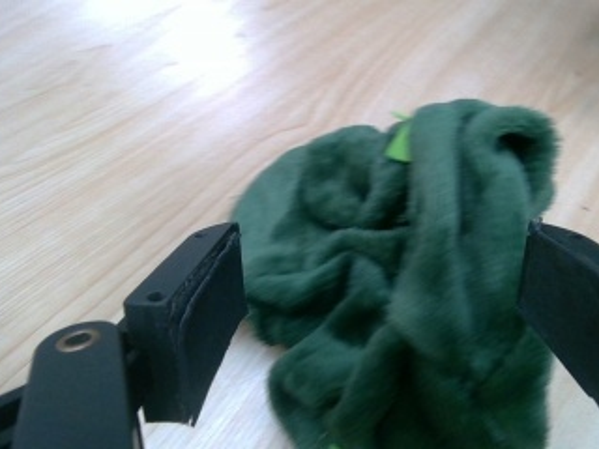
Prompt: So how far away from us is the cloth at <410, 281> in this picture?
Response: 11.6 centimetres.

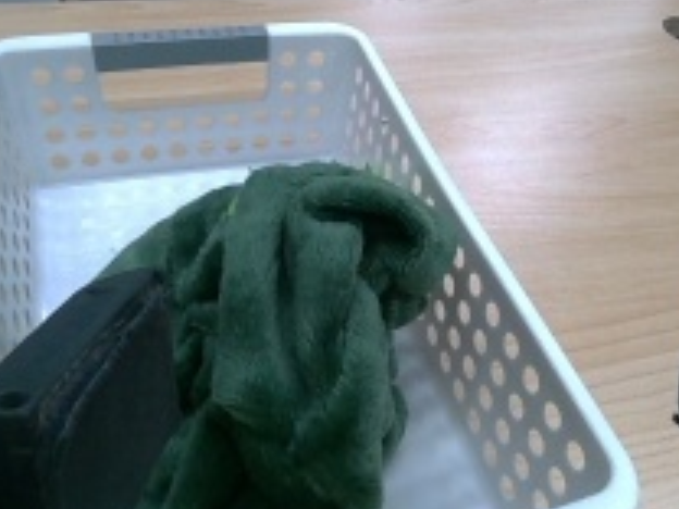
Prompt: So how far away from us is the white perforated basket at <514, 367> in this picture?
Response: 23.2 centimetres.

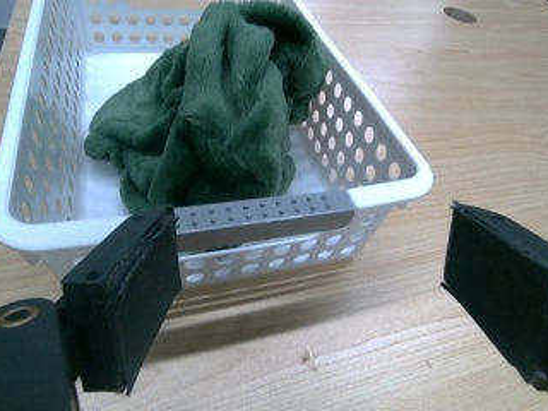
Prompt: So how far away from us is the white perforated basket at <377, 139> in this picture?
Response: 19.5 centimetres.

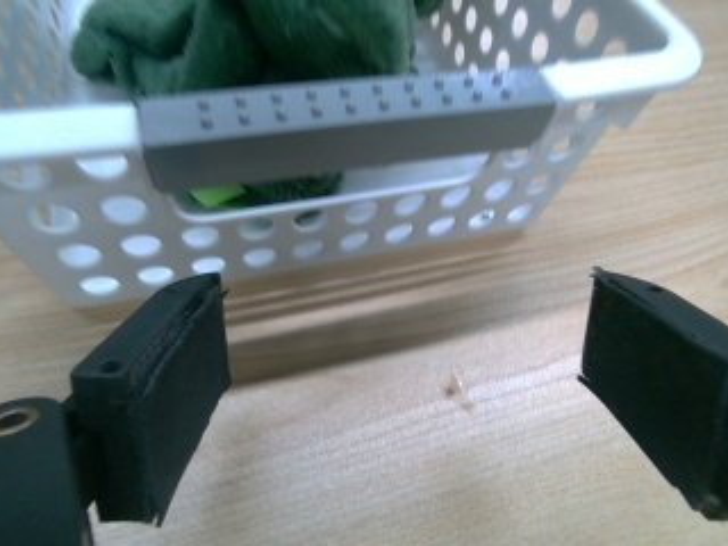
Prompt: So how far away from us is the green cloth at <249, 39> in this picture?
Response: 12.4 centimetres.

